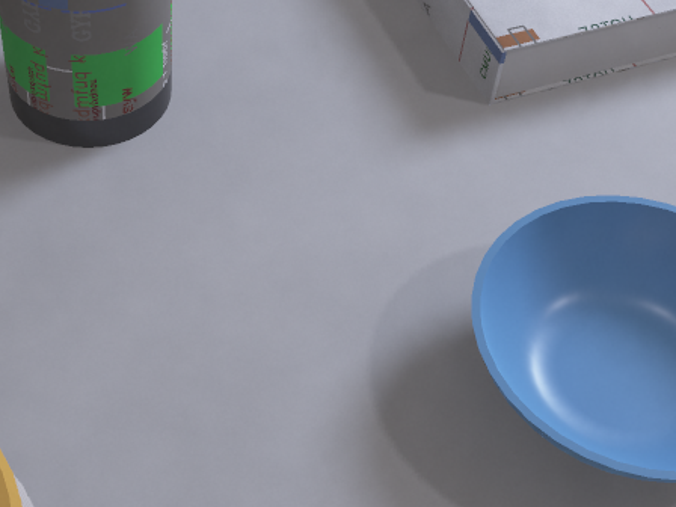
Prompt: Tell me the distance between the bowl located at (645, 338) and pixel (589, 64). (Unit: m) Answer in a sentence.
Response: The bowl located at (645, 338) and pixel (589, 64) sit about 0.136 m from each other.

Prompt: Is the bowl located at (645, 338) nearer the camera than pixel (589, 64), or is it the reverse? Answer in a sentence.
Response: Of the bowl located at (645, 338) and pixel (589, 64), the camera is closer to the bowl located at (645, 338).

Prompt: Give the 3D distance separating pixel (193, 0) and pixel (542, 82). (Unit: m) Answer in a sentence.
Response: Measured in 3D, the distance from pixel (193, 0) to pixel (542, 82) is 0.153 m.

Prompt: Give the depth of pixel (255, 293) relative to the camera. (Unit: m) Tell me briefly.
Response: The distance from the camera to pixel (255, 293) is 0.471 m.

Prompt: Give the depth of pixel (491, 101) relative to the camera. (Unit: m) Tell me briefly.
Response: Pixel (491, 101) is at a depth of 0.541 m.

